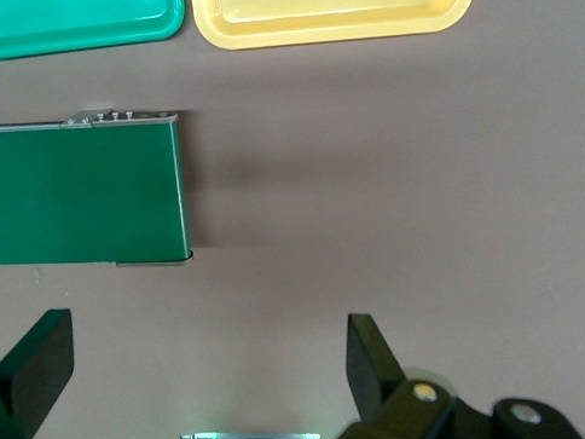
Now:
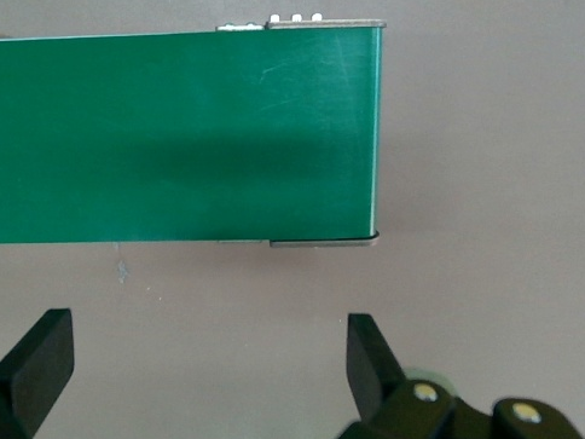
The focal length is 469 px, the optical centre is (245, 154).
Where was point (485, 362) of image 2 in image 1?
[305, 335]
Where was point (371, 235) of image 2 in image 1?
[186, 257]
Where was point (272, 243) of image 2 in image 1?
[117, 264]
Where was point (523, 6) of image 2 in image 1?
[301, 86]
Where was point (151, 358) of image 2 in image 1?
hidden
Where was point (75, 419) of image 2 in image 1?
hidden
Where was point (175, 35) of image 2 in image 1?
[33, 132]
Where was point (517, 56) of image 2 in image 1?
[301, 121]
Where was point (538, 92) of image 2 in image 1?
[320, 146]
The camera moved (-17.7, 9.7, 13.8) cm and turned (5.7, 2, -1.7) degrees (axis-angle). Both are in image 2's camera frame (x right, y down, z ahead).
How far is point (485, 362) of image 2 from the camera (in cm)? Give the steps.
In image 1: (305, 335)
Lens distortion: small
Corrected for the turn = (305, 335) rotated by (-5.7, -2, 1.7) degrees = (284, 392)
Disparity in x = 284 - 485 = -201 px
Pixels from centre = 284 - 245 = 39 px
Depth = (focal length · move right - pixels from centre · move ahead) / disparity = (469 · (-17.7) - 39 · 13.8) / (-201) = (-8301.3 - 538.2) / (-201) = -8839.5 / (-201) = 44.0 cm
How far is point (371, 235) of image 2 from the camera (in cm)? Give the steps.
In image 1: (186, 257)
Lens distortion: small
Corrected for the turn = (186, 257) rotated by (-5.7, -2, 1.7) degrees = (164, 306)
Disparity in x = 164 - 371 = -207 px
Pixels from centre = 164 - 245 = -81 px
Depth = (focal length · move right - pixels from centre · move ahead) / disparity = (469 · (-17.7) - (-81) · 13.8) / (-207) = (-8301.3 - (-1117.8)) / (-207) = -7183.5 / (-207) = 34.7 cm
